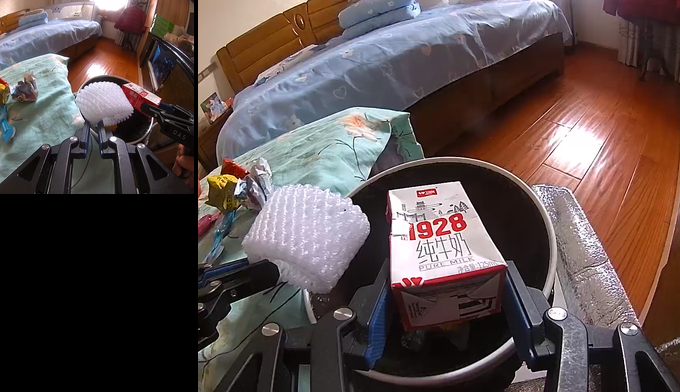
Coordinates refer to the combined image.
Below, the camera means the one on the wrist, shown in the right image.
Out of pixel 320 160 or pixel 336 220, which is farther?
pixel 320 160

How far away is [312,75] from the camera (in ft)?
1.883

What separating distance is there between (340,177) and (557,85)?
1441 mm

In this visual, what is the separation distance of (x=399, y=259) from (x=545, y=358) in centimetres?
7.0

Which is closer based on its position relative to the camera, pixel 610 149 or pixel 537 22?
pixel 610 149

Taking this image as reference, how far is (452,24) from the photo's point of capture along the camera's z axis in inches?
30.10

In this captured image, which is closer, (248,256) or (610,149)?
(248,256)

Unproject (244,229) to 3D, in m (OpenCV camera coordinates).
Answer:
(-0.218, 0.036, 0.223)

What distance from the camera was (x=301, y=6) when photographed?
173.6 cm

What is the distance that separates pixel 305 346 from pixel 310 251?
7.1cm

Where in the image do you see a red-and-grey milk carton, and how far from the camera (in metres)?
(442,251), 0.108 metres

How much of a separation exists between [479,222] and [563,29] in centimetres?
159.2

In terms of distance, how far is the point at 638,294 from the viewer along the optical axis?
1.516ft

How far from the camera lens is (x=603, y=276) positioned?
32.8 cm

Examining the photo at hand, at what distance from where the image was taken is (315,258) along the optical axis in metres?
0.125

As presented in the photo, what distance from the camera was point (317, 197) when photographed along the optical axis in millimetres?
142

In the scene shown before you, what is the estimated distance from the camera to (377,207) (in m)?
0.254

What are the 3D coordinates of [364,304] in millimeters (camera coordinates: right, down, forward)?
(-27, 38, 83)
